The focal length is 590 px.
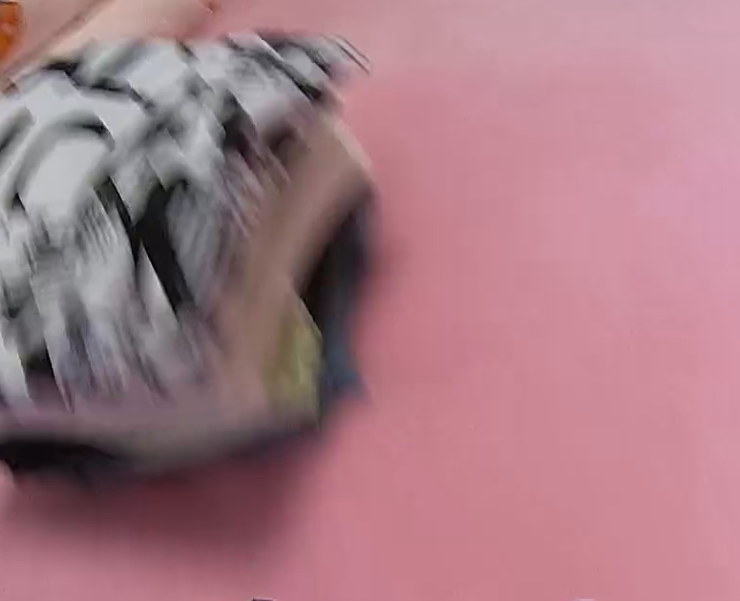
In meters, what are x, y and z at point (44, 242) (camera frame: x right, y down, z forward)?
(-0.157, -0.037, 0.256)

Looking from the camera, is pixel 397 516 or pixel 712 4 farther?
pixel 712 4

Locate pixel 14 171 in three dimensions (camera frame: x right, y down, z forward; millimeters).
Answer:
(-194, -84, 279)

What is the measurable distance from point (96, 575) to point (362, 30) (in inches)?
27.47

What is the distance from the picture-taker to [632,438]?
10.21 inches

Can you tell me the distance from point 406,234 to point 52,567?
35.2 cm

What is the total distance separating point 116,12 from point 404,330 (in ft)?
3.324

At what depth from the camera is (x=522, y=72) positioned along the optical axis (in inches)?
20.51

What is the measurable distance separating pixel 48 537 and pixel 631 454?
403mm

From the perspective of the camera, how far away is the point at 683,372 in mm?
271

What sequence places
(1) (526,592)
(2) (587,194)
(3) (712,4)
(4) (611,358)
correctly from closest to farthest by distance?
(1) (526,592)
(4) (611,358)
(2) (587,194)
(3) (712,4)

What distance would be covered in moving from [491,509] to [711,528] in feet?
0.350

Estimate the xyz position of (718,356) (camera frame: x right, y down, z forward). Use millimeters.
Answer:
(181, 20, 269)

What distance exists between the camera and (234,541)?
0.308 metres

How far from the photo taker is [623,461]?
0.831ft

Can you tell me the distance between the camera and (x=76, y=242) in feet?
0.825

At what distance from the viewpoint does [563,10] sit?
595 mm

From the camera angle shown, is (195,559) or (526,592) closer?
(526,592)

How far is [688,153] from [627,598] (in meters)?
0.316

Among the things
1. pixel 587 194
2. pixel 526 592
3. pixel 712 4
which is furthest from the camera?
pixel 712 4

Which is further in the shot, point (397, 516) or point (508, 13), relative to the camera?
point (508, 13)

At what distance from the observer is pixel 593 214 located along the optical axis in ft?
1.205

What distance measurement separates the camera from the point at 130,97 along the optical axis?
318 mm
